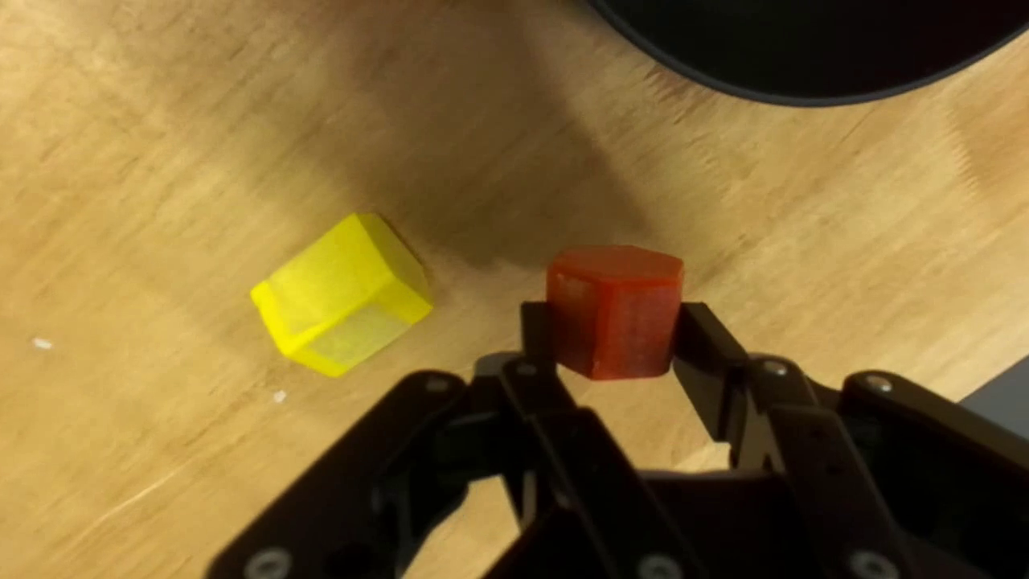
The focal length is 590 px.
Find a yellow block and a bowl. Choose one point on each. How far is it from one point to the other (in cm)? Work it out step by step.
Yellow block: at (338, 293), depth ≈ 16.9 cm
Bowl: at (813, 53), depth ≈ 16.0 cm
Difference across the image ≈ 14.7 cm
Depth difference = 16.9 - 16.0 = 0.9 cm
Distance = sqrt(difference across the image^2 + depth difference^2) = sqrt(14.7^2 + 0.9^2) = 14.7 cm
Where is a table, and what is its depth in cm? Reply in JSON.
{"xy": [161, 434], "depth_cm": 21.8}
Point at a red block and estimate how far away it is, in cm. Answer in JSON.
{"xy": [615, 314], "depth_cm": 15.1}
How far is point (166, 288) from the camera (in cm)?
19.6
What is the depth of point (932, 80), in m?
0.137
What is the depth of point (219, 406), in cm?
21.7
